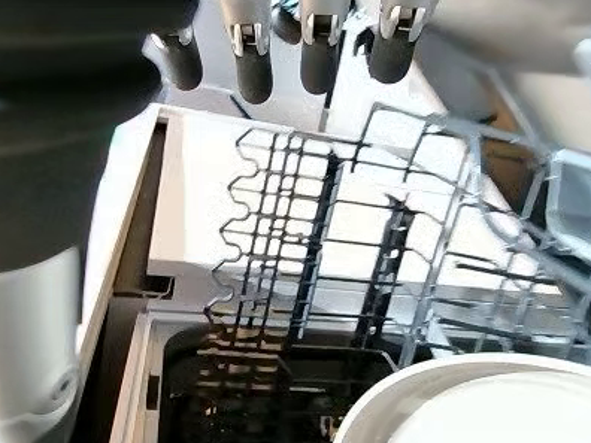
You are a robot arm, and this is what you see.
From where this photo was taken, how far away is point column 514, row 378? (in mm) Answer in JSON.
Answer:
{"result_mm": 246}
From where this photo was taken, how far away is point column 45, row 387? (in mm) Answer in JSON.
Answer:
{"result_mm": 78}
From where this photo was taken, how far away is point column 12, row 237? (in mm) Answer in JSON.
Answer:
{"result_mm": 60}
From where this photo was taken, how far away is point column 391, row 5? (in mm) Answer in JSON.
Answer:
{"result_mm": 145}
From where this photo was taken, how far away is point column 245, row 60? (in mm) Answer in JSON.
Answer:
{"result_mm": 177}
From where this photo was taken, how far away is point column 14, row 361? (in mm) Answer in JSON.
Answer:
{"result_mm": 71}
